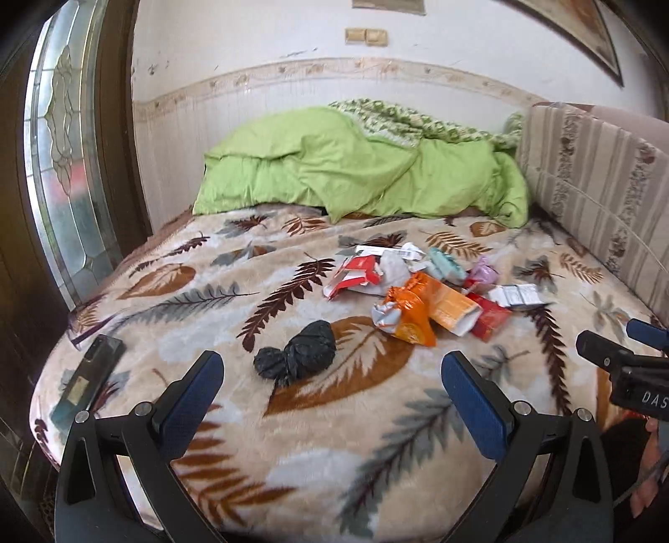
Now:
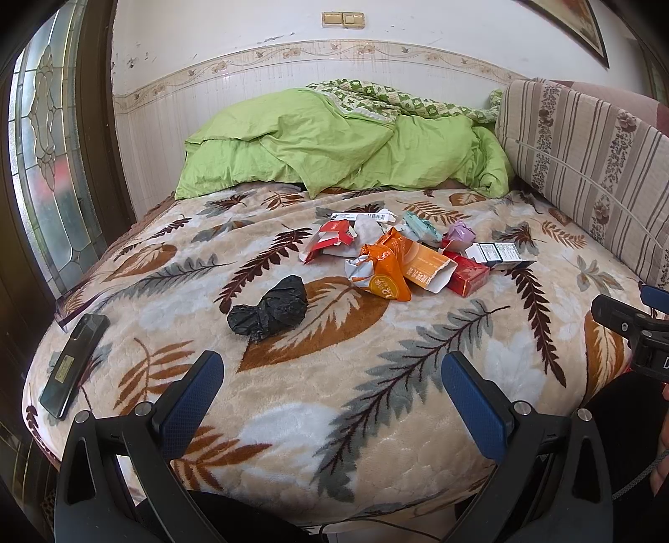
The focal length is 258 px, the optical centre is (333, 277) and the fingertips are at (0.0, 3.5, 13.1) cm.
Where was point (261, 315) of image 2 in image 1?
[290, 362]
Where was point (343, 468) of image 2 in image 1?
[365, 510]
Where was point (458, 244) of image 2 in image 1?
[481, 285]
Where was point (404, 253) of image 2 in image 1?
[431, 296]
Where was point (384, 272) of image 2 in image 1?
[411, 321]
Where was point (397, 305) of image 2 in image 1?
[422, 351]
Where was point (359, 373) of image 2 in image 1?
[385, 422]
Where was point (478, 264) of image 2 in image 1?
[501, 307]
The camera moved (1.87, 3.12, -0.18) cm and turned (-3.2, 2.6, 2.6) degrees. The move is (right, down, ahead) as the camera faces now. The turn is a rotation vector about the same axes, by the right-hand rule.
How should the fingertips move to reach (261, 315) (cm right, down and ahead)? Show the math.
Match in image 1: (290, 362)
Lens distortion: too large to triangulate
Depth by eye ~ 22.2 cm
Right of the camera ~ -6.4 cm
Down from the camera ~ 3.4 cm
From the fingertips = (right, down, depth) - fingertips = (-6.4, 3.4, 22.2) - (0.0, 3.5, 13.1) = (-6.4, -0.1, 9.1) cm
Would closing now pinch that exact spot? no
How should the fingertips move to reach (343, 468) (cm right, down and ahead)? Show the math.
Match in image 1: (365, 510)
Lens distortion: too large to triangulate
Depth by eye ~ 14.3 cm
Right of the camera ~ 0.7 cm
Down from the camera ~ 13.2 cm
From the fingertips = (right, down, depth) - fingertips = (0.7, 13.2, 14.3) - (0.0, 3.5, 13.1) = (0.7, 9.7, 1.2) cm
Would closing now pinch that exact spot? no
